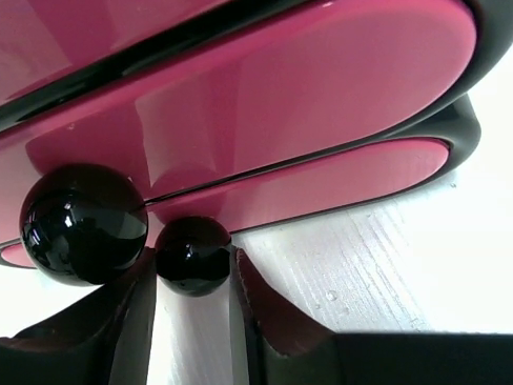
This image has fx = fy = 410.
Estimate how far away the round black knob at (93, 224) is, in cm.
9.4
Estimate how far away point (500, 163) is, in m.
0.146
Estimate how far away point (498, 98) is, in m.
0.151
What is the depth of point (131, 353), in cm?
9.2
